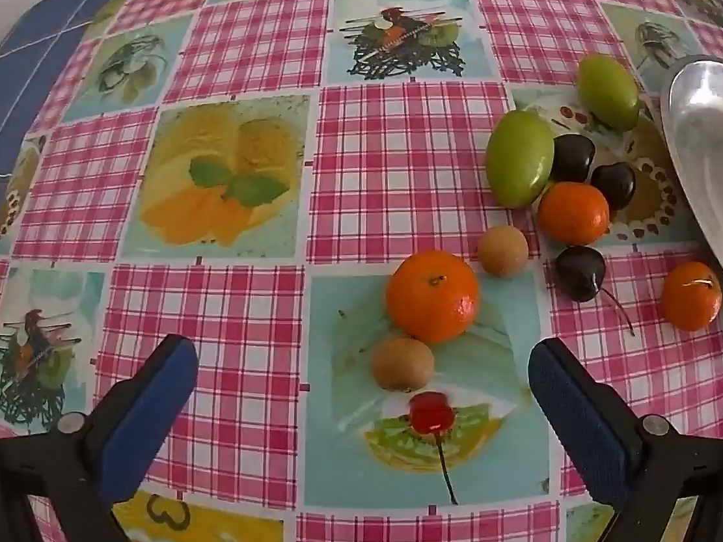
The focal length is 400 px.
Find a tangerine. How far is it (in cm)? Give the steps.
Location: (434, 289)
Endpoints: (432, 250), (432, 343)
Size in pixels = 343 - 250 = 93 px
True size ≈ 3.9 cm
Depth = focal length * true size / size in pixels = 400 * 3.9 / 93 = 16.8 cm
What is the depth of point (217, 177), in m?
0.23
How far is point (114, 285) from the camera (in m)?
0.21
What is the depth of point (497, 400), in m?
0.16
